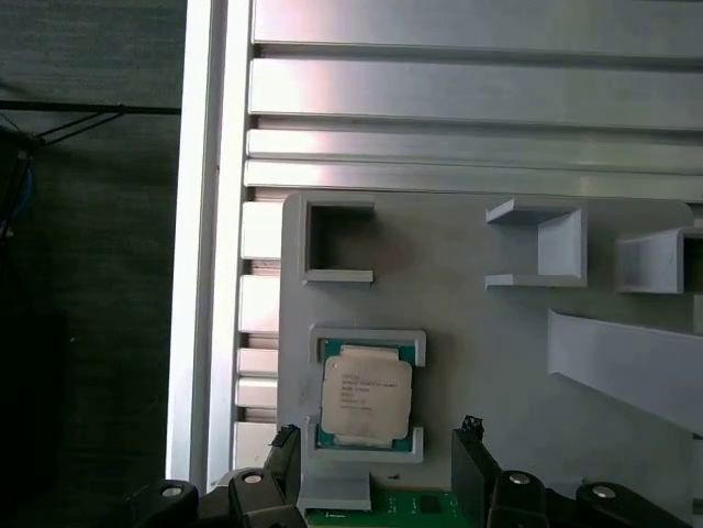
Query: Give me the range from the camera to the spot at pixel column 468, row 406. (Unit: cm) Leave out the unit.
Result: 22.7
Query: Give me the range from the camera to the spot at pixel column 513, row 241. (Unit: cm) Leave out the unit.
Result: 22.8
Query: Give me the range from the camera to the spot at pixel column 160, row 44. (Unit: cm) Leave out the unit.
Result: 110.5
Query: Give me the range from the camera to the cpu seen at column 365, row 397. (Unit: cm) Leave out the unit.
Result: 21.2
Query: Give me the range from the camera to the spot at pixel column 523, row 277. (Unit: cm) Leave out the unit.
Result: 19.0
